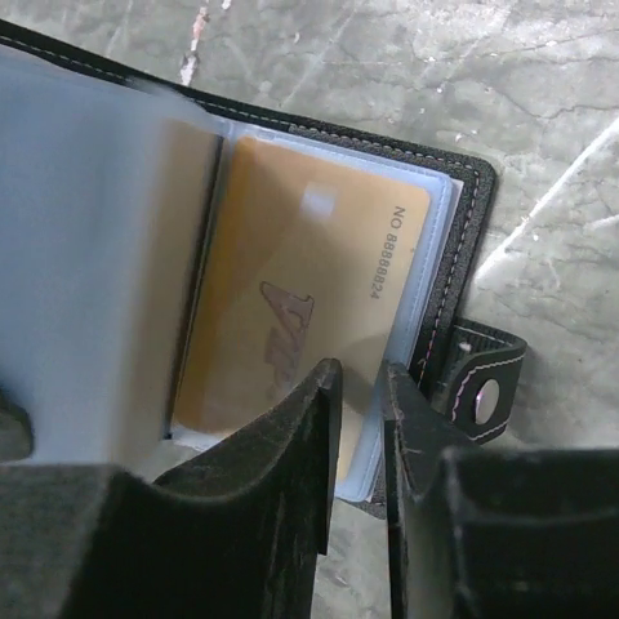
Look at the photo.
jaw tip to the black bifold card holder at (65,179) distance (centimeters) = 8.2
